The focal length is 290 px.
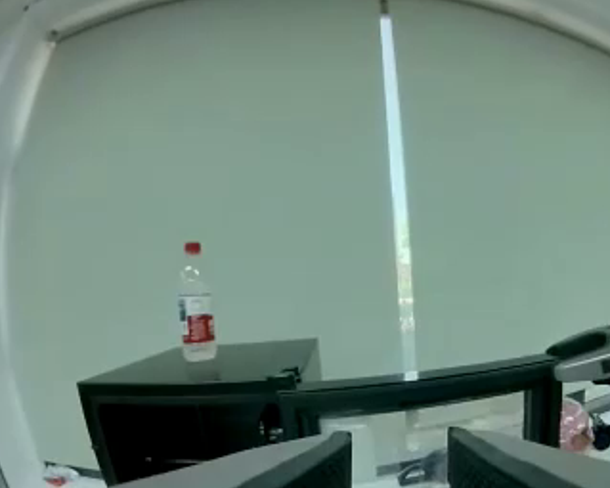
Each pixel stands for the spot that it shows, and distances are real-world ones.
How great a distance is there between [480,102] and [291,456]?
1.39 m

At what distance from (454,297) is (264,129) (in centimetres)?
94.0

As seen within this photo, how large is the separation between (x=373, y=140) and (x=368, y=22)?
0.61 m

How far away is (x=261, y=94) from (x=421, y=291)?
0.97m

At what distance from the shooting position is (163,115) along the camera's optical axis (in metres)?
1.15

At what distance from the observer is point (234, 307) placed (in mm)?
1022

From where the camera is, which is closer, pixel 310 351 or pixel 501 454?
pixel 501 454

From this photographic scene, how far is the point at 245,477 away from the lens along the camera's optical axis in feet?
0.23

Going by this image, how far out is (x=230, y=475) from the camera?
0.07 m

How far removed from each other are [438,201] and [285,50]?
879 mm

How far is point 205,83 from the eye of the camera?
1.16 meters

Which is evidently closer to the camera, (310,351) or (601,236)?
(310,351)

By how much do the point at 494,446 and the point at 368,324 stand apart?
0.93 metres

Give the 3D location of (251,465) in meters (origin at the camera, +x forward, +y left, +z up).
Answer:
(0.079, 0.021, -0.069)

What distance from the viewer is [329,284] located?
99.7 cm

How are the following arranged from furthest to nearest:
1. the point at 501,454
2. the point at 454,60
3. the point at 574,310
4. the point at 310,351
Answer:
1. the point at 454,60
2. the point at 574,310
3. the point at 310,351
4. the point at 501,454

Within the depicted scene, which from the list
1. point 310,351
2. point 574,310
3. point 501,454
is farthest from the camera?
point 574,310

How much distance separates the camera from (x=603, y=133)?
96.4 cm

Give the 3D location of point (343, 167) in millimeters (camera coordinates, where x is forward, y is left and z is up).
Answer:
(1049, -130, 279)

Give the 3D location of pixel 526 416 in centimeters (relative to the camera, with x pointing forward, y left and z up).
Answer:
(27.6, -29.6, -23.8)

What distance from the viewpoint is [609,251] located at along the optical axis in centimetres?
87.9

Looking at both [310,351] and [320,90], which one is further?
[320,90]

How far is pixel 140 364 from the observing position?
55.2 cm
